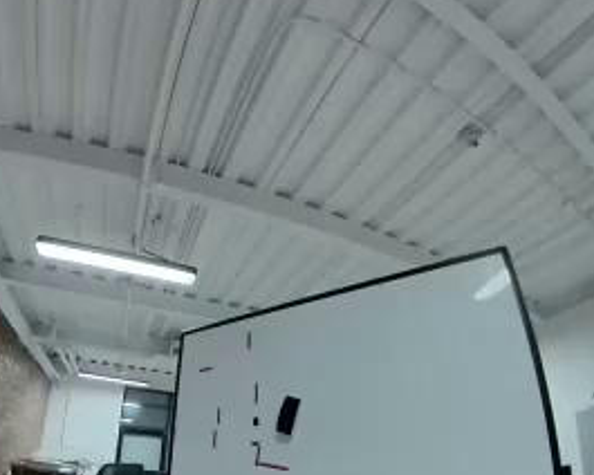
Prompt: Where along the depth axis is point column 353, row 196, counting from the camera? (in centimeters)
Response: It's about 251.8 cm away.

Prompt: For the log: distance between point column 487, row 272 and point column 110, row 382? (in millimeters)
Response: Roughly 4139 mm in a straight line.

